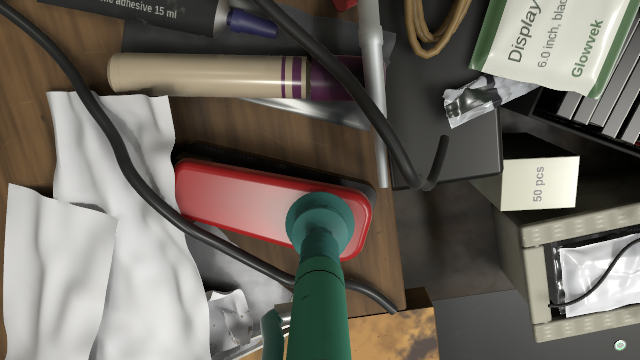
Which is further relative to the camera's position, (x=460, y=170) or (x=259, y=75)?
(x=460, y=170)

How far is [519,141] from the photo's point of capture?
510 mm

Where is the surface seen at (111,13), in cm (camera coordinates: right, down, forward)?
(-9.8, -7.9, 22.9)

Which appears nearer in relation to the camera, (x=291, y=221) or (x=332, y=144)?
(x=291, y=221)

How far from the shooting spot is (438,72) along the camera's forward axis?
14.39 inches

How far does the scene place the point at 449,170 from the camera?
1.268 feet

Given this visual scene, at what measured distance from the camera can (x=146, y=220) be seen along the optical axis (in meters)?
0.247

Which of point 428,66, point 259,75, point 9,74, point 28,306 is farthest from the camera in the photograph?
point 428,66

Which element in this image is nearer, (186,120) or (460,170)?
(186,120)

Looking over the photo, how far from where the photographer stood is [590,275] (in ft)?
1.488

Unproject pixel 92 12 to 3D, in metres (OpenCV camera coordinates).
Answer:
(-0.108, -0.080, 0.231)

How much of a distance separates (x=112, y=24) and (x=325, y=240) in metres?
0.151

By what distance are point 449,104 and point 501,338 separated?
2.075ft

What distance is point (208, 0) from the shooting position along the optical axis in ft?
0.722

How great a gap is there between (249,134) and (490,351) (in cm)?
76.3

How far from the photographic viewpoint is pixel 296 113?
249 millimetres

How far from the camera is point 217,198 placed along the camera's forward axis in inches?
9.01

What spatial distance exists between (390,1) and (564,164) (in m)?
0.226

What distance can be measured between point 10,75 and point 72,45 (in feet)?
0.119

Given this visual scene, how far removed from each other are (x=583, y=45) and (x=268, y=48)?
9.33 inches

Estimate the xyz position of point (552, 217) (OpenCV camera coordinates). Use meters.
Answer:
(0.231, 0.037, 0.483)

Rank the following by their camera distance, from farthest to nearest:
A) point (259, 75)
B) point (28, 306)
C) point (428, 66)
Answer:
point (428, 66) → point (28, 306) → point (259, 75)

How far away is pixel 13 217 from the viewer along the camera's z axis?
26.3cm
